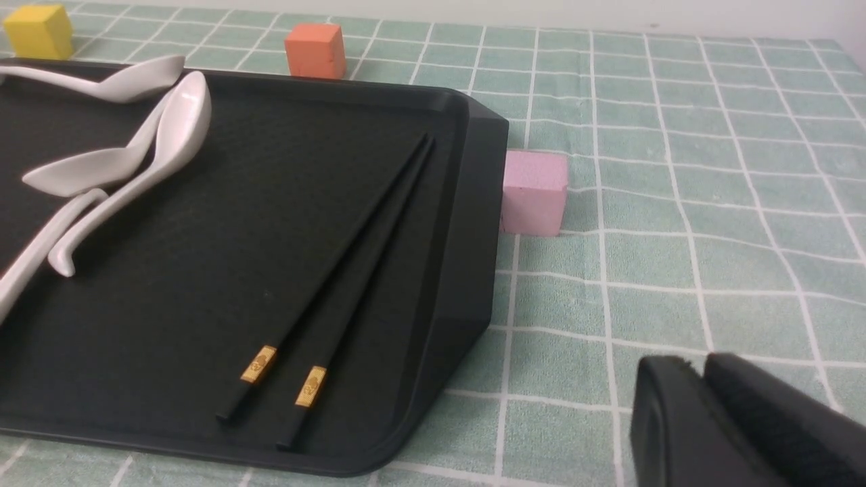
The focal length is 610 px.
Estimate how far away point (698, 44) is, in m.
0.502
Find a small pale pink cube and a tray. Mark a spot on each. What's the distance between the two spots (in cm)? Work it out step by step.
Small pale pink cube: pixel (536, 170), depth ≈ 32.3 cm
Tray: pixel (130, 339), depth ≈ 27.8 cm
Gap in the image plane ≈ 20.8 cm
Depth gap = 32.3 − 27.8 = 4.5 cm
Straight-line distance = √(gap in the image plane² + depth gap²) = √(20.8² + 4.5²) = 21.3 cm
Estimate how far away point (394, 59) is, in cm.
48.9
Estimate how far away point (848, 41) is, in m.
0.510
